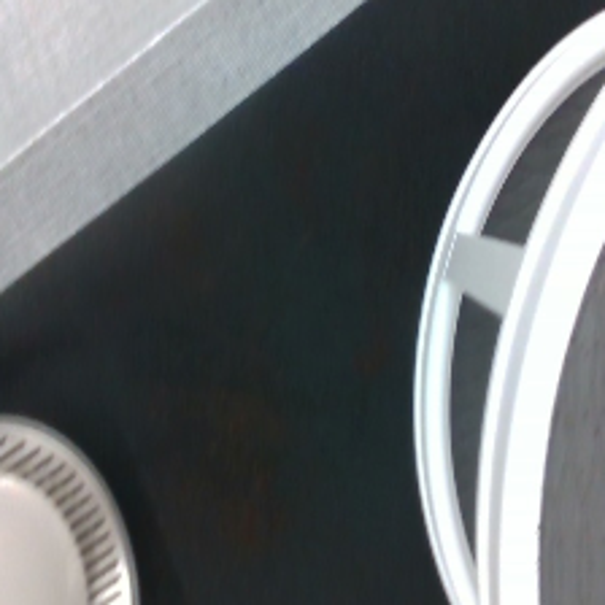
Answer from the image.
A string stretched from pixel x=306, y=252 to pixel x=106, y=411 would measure 13.6 cm.
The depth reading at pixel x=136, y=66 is 38.9 cm.
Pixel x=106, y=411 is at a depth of 40.1 cm.
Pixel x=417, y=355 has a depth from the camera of 39.4 cm.
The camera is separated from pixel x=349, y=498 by 40.7 cm.
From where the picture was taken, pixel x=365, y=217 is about 39.7 cm away.
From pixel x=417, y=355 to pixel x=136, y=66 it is 20.0 cm.
